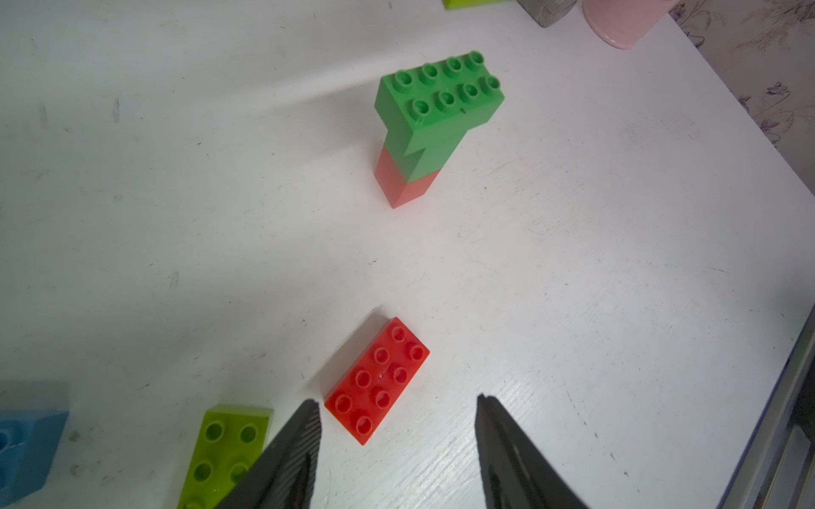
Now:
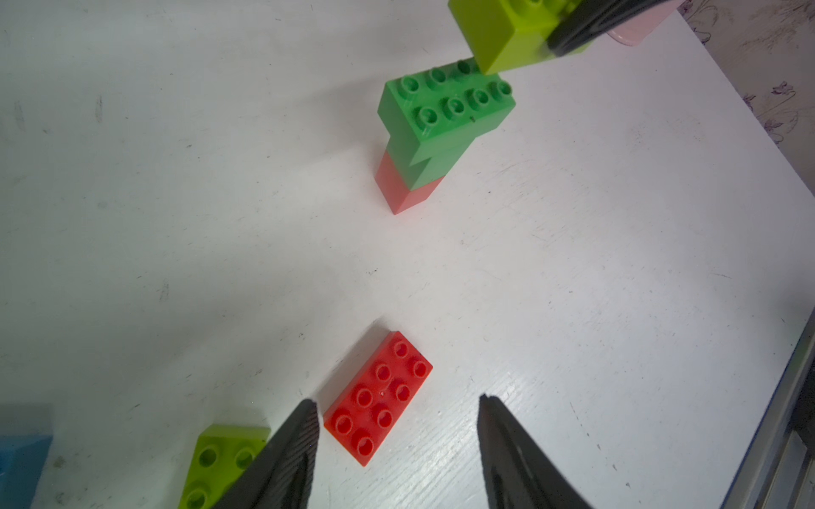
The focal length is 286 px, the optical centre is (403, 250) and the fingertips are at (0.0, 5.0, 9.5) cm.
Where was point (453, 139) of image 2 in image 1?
[445, 130]
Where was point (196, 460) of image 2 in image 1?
[202, 435]
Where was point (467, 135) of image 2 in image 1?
[459, 127]
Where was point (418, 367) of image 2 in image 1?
[415, 351]
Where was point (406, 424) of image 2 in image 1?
[405, 408]
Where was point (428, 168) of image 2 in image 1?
[422, 159]
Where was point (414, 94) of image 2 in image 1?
[407, 88]
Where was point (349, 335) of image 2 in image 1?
[349, 322]
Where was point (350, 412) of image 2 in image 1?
[350, 392]
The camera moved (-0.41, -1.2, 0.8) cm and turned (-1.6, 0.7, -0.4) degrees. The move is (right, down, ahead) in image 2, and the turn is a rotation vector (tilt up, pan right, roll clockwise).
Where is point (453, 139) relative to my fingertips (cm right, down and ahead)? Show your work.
In image 1: (445, 130)
Lens distortion: small
With the camera's turn undone = (445, 130) rotated by (1.6, -0.7, 0.4) degrees = (443, 121)
Shift in y = 121 - 139 = -18 px
Pixels from centre = 121 - 250 = -129 px
Depth = (focal length * move down - pixels from centre * move ahead) / shift = (286 * (-1.2) - (-129) * 0.8) / (-18) = (-343.2 - (-103.2)) / (-18) = -240 / (-18) = 13.3 cm
Right of the camera ~ 2.3 cm
Down from the camera ~ -4.8 cm
Offset = (right, down, depth) - fingertips = (2.3, -4.8, 13.3) - (0.0, 5.0, 9.5) = (2.3, -9.8, 3.8) cm
Between the fingers? no
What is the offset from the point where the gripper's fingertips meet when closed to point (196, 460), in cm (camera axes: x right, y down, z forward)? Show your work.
In image 1: (202, 435)
Lens distortion: small
With the camera's turn undone = (202, 435) rotated by (1.6, -0.7, 0.4) degrees = (199, 424)
Shift in y = 424 - 460 = -36 px
Pixels from centre = 424 - 250 = 174 px
Depth = (focal length * move down - pixels from centre * move ahead) / shift = (286 * (-1.2) - 174 * 0.8) / (-36) = (-343.2 - 139.2) / (-36) = -482.4 / (-36) = 13.4 cm
Right of the camera ~ -9.7 cm
Down from the camera ~ 9.3 cm
Offset = (right, down, depth) - fingertips = (-9.7, 9.3, 13.4) - (0.0, 5.0, 9.5) = (-9.7, 4.3, 3.9) cm
Between the fingers? no
